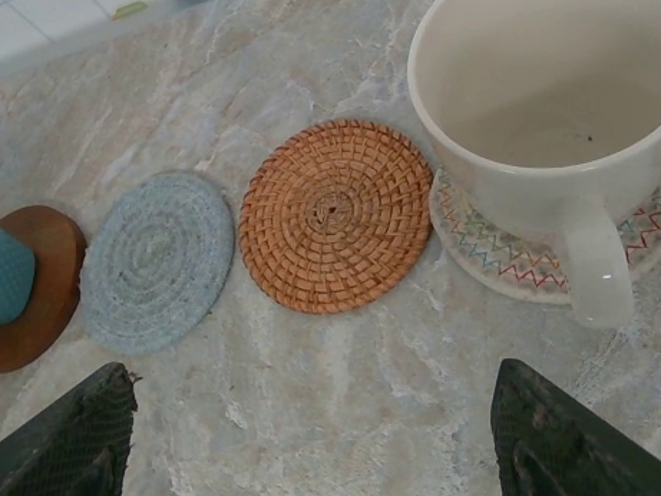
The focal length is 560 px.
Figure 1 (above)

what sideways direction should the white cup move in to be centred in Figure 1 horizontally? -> left
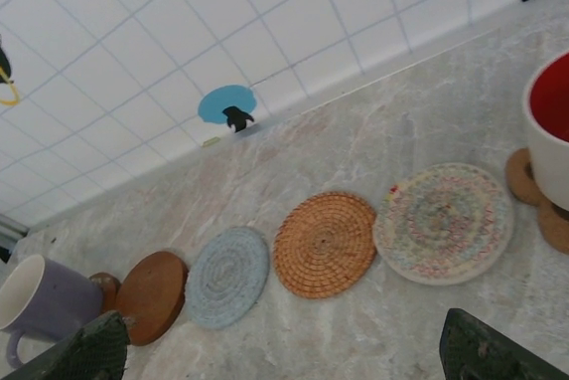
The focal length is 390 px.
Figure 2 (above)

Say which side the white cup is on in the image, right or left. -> right
